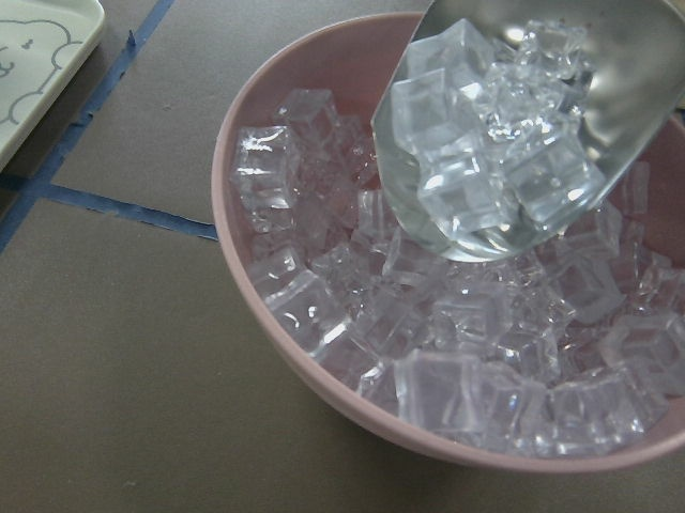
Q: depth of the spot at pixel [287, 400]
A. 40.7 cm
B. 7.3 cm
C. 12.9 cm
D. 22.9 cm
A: D
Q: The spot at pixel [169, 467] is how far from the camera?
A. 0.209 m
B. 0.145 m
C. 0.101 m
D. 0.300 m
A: A
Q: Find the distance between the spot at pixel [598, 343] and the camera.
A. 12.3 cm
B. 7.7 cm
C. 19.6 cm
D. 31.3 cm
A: C
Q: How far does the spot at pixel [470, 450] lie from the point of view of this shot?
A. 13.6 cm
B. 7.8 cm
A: A
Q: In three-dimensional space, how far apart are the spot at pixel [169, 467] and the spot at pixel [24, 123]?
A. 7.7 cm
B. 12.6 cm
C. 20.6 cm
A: C
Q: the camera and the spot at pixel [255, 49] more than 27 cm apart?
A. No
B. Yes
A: B
